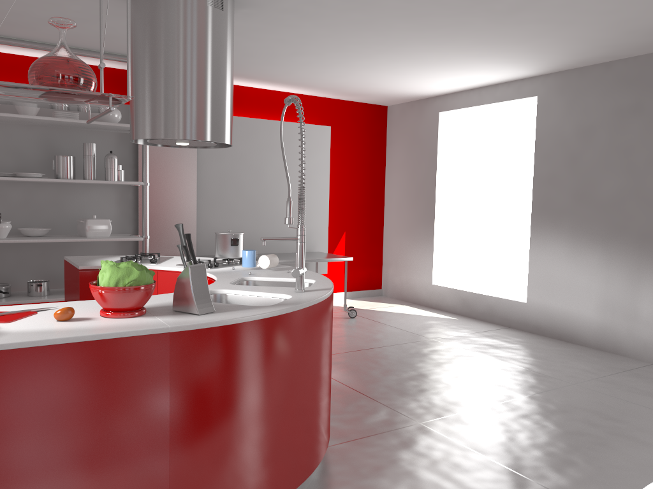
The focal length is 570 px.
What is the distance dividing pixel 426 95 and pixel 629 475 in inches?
197

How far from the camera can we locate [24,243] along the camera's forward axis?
5.19m

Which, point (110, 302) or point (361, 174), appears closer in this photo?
point (110, 302)

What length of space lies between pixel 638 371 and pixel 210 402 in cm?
388

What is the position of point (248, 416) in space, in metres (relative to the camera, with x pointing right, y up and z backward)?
(-0.29, -0.64, -2.11)

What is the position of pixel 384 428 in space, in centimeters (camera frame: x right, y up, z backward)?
(33, -107, -327)

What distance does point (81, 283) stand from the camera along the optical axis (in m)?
3.40

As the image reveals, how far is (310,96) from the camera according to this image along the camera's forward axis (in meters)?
7.01

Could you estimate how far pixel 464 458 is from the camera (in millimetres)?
2915

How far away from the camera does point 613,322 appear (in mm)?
5043

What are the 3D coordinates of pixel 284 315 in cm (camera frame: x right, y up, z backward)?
(-17, -28, -222)

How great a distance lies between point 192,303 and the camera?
2.07m

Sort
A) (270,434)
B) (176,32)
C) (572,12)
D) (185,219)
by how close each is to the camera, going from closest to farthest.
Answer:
(270,434)
(176,32)
(572,12)
(185,219)

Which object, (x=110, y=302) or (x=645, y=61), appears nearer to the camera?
(x=110, y=302)

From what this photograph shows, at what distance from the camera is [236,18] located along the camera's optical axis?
408 cm

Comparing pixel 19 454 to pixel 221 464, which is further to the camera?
pixel 221 464

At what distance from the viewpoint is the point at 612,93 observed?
501cm

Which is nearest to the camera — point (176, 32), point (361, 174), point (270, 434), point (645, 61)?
point (270, 434)

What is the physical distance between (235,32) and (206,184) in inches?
80.0

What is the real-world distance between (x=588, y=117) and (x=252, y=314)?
4349mm

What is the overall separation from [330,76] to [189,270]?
429 cm

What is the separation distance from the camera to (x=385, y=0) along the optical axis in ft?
12.0

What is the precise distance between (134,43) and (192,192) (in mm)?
2609
